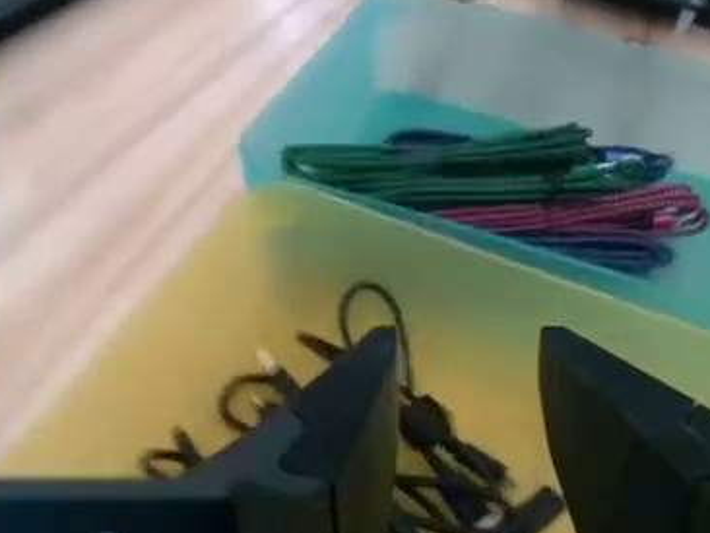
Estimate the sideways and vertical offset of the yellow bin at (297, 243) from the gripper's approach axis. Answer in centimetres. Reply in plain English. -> You'd move 6 centimeters to the left and 3 centimeters down.
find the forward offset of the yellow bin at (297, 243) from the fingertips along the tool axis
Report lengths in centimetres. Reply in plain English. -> About 14 centimeters, forward only.
